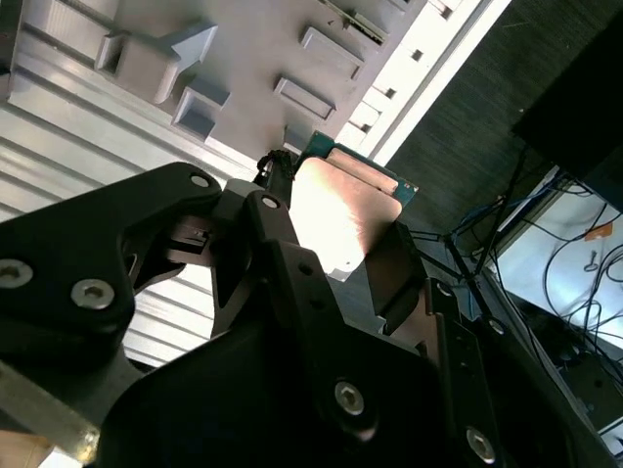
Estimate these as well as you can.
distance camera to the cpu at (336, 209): 5.8 in
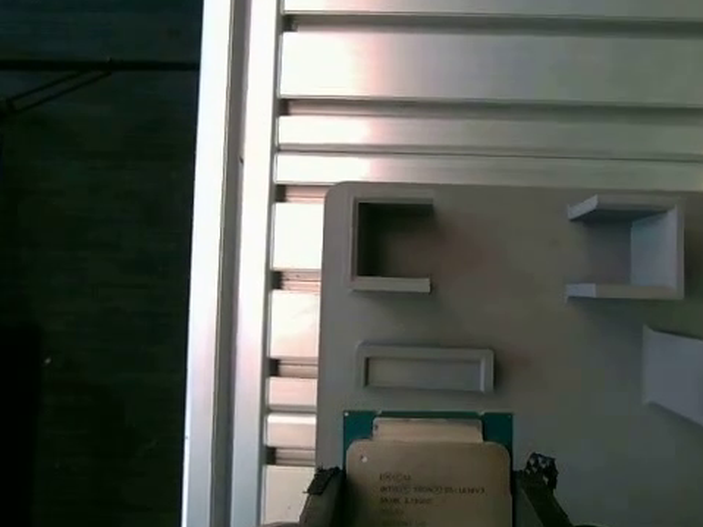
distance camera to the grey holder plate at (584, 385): 9.7 in
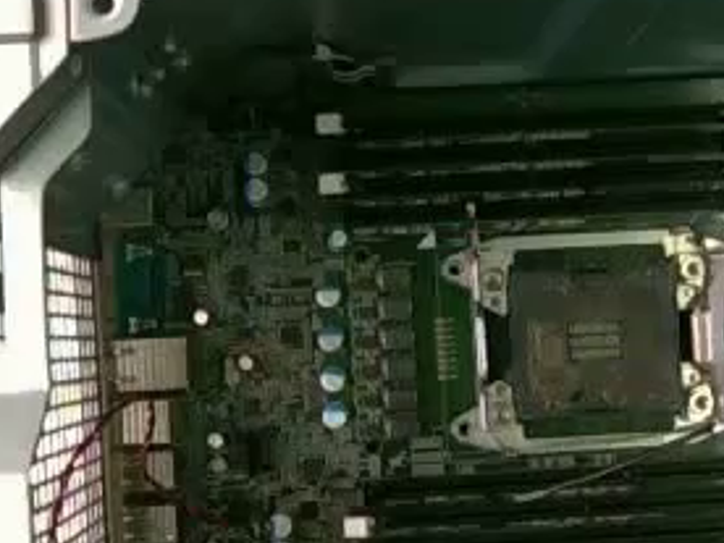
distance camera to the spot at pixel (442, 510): 14.0 in
